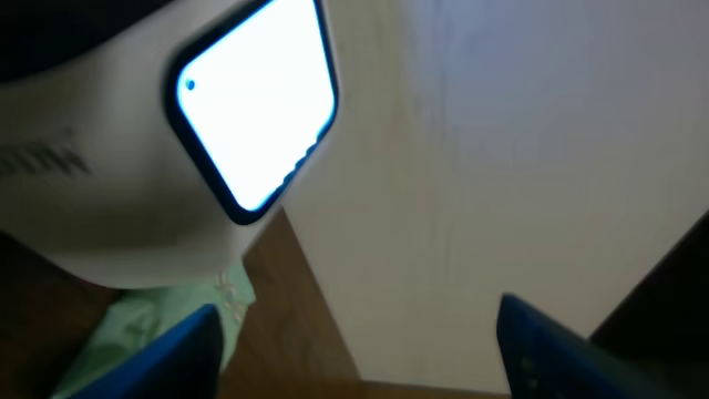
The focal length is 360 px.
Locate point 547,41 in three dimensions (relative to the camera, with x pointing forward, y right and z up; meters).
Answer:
(0.202, 0.112, 0.089)

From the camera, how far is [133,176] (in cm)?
9.6

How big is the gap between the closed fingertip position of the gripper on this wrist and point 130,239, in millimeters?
76

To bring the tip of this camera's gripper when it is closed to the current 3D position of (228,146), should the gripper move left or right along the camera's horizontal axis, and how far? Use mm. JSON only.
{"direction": "left", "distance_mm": 41}

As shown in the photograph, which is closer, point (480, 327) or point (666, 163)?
point (666, 163)

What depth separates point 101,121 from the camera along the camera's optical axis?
0.275 ft

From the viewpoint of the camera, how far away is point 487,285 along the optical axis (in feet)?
1.40

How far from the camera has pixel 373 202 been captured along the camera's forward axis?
335 millimetres

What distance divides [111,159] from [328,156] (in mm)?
211

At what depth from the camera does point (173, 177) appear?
10.4cm

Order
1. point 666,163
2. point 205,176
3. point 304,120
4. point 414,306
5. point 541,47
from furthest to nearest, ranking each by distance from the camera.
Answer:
1. point 414,306
2. point 666,163
3. point 541,47
4. point 304,120
5. point 205,176

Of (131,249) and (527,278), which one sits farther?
(527,278)

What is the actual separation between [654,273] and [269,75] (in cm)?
43.5

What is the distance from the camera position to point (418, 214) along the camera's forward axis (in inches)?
13.41

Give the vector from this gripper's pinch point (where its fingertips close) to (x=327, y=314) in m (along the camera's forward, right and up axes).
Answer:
(0.435, -0.035, -0.136)

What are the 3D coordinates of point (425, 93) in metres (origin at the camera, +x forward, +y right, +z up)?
(0.238, 0.049, 0.069)

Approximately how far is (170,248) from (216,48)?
66 mm

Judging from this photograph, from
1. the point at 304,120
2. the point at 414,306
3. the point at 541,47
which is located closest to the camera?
the point at 304,120

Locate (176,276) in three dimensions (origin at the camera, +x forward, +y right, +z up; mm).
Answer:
(134, -65, -29)

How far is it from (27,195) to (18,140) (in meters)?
0.02

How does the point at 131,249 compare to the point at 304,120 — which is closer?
the point at 131,249

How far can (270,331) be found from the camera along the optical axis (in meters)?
0.33

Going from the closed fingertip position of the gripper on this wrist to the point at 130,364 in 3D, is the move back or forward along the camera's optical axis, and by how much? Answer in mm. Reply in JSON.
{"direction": "back", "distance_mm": 30}

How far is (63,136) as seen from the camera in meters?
0.08

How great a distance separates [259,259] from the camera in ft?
1.00

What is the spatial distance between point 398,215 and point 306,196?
9.0cm

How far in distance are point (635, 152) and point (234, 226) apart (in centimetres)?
27.9
